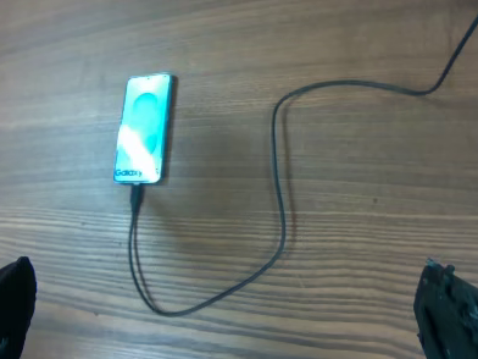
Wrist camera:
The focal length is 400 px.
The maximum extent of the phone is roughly 14.3 cm.
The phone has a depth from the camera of 49.8 cm.
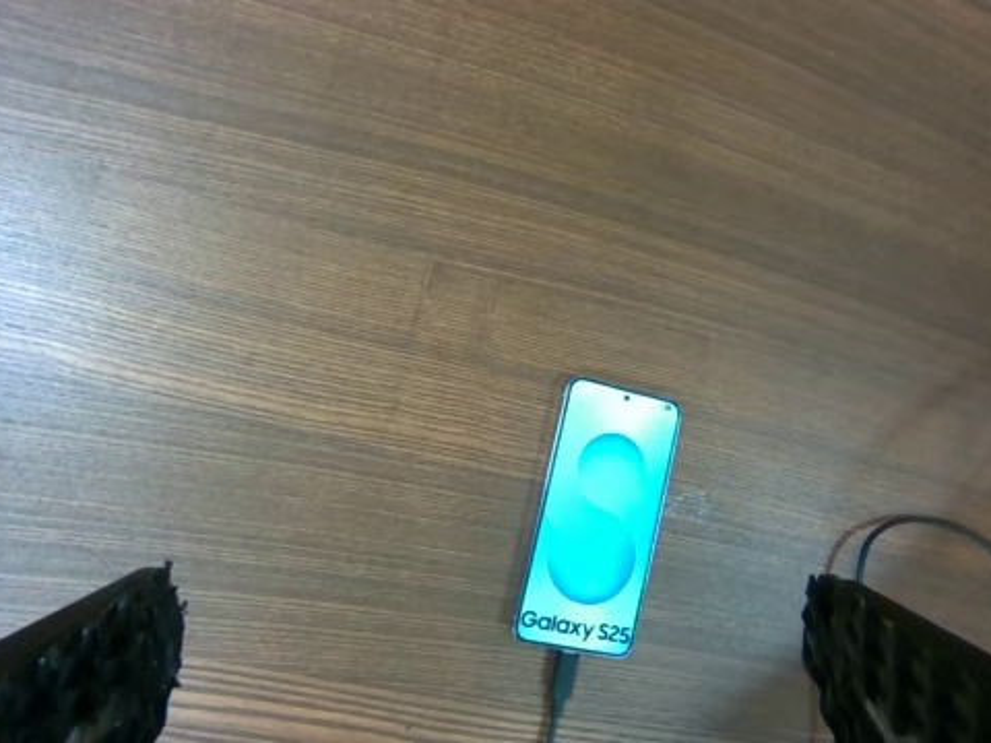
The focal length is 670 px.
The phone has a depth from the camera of 37.5 cm.
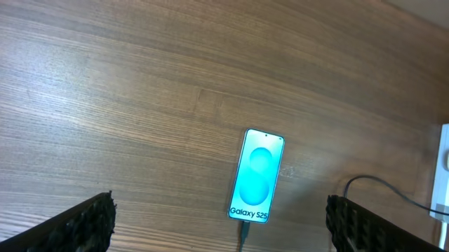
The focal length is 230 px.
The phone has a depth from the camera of 37.5 cm.
